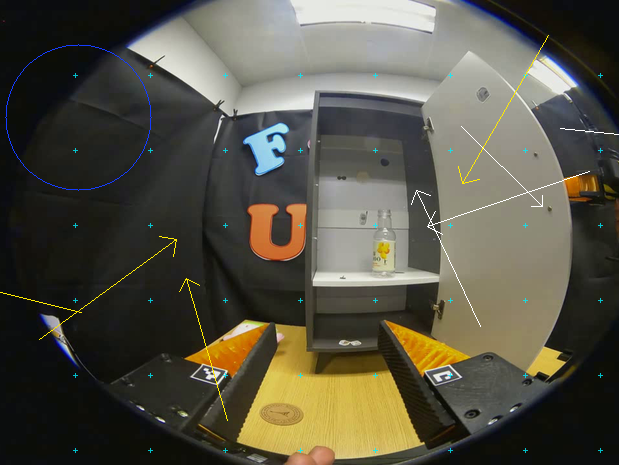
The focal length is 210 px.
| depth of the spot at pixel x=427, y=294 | 490 millimeters |
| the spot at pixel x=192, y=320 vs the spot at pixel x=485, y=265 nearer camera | the spot at pixel x=485, y=265 |
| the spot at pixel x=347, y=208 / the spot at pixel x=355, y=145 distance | 306 millimeters |
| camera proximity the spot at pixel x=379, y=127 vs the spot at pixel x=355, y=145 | the spot at pixel x=379, y=127 |
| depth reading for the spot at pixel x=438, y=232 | 470 millimeters |
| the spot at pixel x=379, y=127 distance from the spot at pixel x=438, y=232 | 473 millimeters |
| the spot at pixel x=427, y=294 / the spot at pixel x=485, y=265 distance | 265 millimeters |
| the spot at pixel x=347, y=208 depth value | 723 millimeters |
